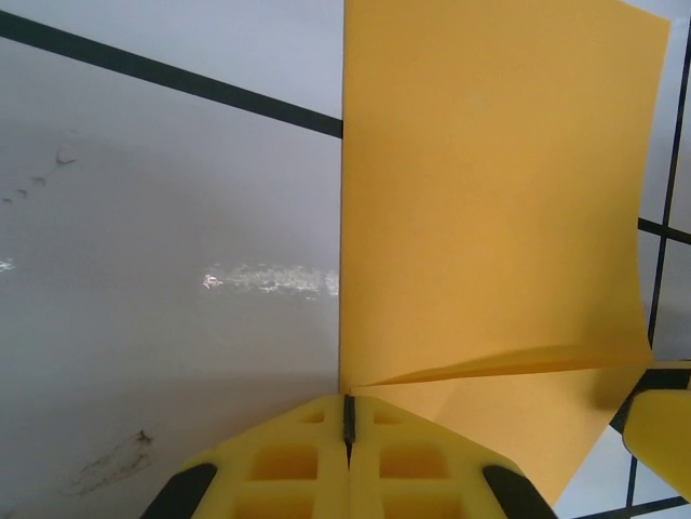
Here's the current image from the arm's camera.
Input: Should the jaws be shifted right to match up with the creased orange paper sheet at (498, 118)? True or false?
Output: true
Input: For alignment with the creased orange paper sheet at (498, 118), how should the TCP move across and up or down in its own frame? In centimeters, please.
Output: right by 3.8 centimeters and up by 5.7 centimeters
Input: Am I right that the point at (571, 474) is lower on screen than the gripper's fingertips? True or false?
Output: true
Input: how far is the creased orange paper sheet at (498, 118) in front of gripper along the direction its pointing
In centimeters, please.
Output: roughly 4.7 centimeters
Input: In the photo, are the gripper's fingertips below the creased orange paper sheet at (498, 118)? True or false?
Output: true
